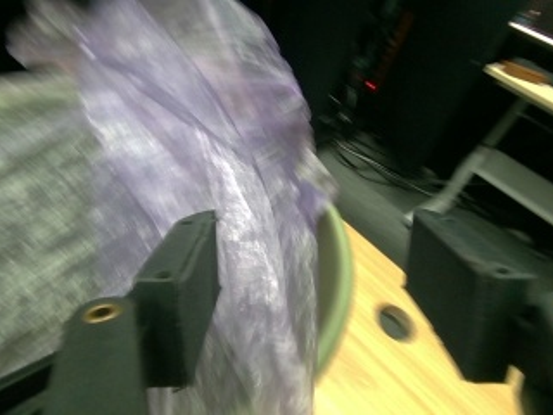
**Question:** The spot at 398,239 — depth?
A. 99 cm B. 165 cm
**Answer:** B

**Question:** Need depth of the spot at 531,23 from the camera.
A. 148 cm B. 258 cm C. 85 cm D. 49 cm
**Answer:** A

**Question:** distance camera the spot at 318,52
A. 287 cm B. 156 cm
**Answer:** B

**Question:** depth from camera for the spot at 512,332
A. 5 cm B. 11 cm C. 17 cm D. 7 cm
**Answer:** D

